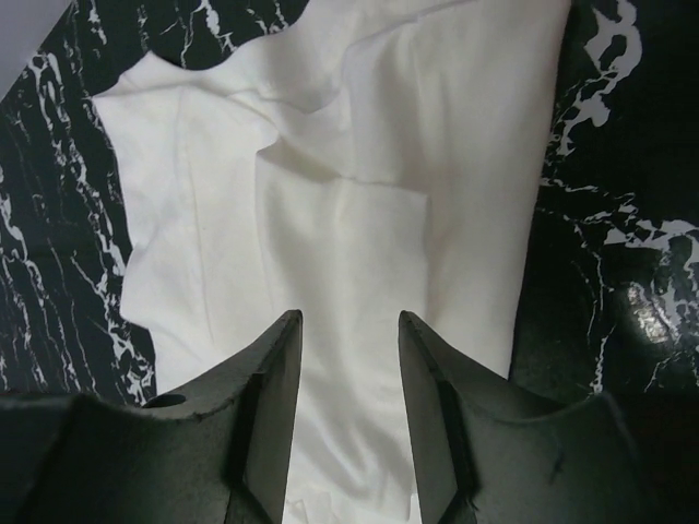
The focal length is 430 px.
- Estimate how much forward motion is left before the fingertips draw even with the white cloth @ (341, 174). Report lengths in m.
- 0.071 m more.
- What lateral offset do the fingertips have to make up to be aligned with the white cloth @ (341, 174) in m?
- Just about 0.004 m to the left.
